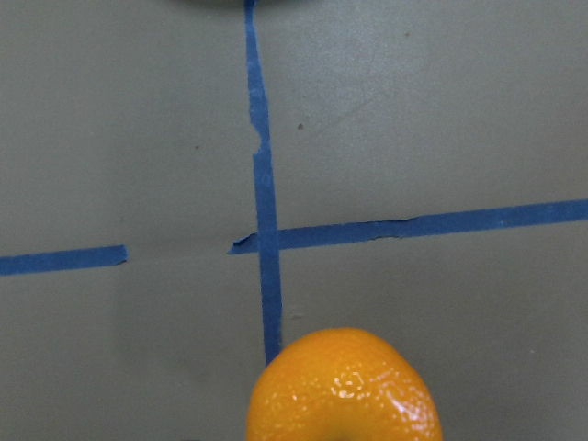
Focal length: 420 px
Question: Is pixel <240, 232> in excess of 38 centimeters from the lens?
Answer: Nope

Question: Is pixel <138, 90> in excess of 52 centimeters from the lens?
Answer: Nope

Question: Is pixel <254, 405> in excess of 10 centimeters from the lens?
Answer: Yep

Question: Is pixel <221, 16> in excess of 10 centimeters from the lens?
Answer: Yep

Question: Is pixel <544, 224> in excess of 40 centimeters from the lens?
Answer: Nope

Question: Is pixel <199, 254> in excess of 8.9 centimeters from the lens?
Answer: Yep

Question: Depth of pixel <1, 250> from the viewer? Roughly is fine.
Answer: Approx. 22 centimeters

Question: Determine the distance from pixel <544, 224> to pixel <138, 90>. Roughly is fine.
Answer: Approx. 22 centimeters

